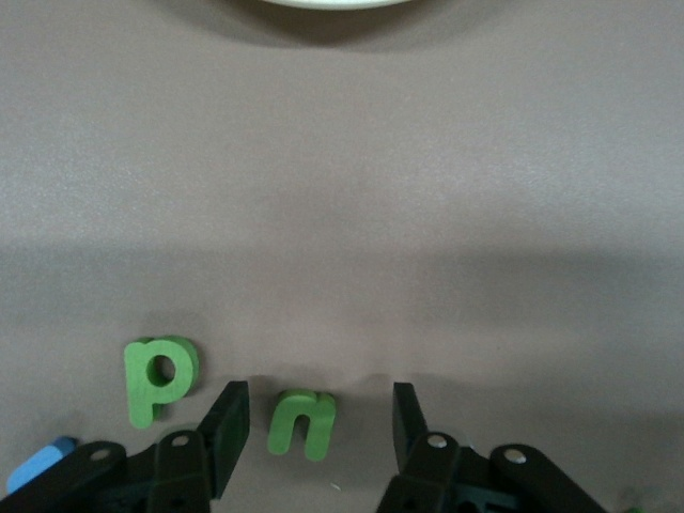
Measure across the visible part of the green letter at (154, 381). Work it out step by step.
True size ≈ 2.5 cm
Edges: (127, 384), (195, 378)
Size in the image = √((195 − 127)² + (384 − 378)²) = 68 px
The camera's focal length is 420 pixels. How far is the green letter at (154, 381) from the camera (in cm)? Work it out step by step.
Depth = focal length × true size / size in the image = 420 × 2.5 / 68 = 15.4 cm
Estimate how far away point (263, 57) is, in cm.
15.6
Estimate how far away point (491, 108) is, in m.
0.16
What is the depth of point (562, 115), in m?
0.17
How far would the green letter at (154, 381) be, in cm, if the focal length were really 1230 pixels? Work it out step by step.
Depth = focal length × true size / size in the image = 1230 × 2.5 / 68 = 45.2 cm
